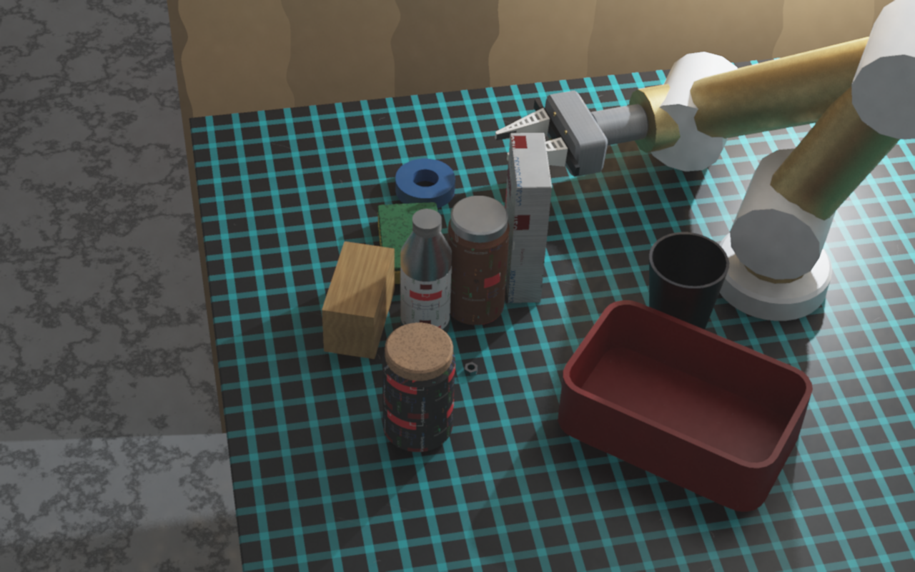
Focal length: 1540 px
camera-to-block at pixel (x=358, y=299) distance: 1.63 metres
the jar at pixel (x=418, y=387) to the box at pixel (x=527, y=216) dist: 0.25 metres
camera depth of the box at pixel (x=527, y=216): 1.63 metres
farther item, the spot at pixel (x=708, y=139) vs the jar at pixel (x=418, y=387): The spot at pixel (x=708, y=139)
